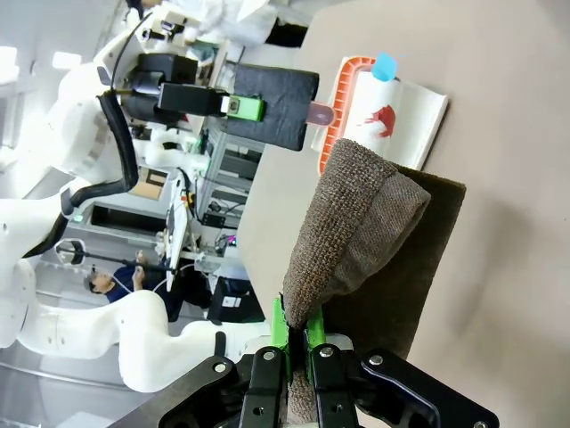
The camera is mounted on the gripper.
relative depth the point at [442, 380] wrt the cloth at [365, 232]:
0.117 m
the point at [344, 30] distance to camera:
0.501 m
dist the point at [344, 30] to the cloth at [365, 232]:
0.510 m
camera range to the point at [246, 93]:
0.331 m
